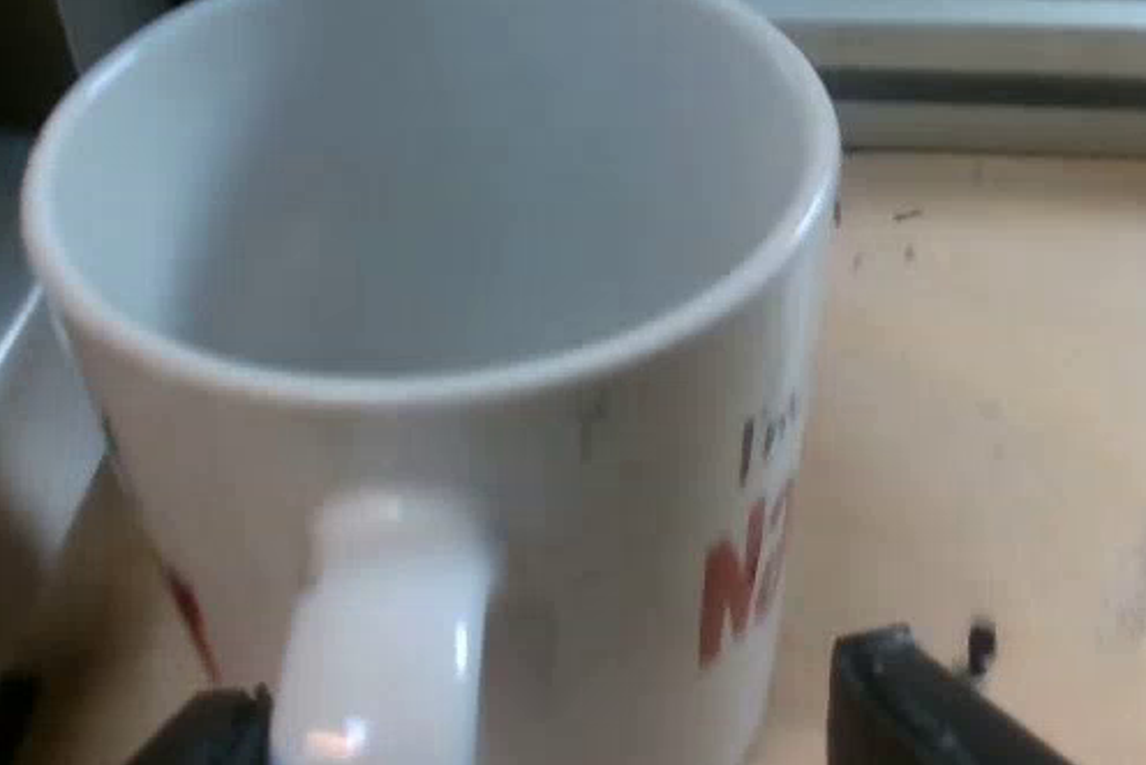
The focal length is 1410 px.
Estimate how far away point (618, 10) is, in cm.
16.7
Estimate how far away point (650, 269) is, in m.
0.179
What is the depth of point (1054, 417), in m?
0.242
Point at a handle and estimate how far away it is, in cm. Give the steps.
Pixel: (375, 724)
Edges: (271, 733), (479, 733)
Size in pixels = 479 - 271 = 208 px
Physical size ≈ 1.7 cm
Distance from the camera = focal length × physical size / size in pixels = 1410 × 1.7 / 208 = 11.5 cm
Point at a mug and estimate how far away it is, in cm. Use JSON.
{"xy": [463, 262], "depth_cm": 19.3}
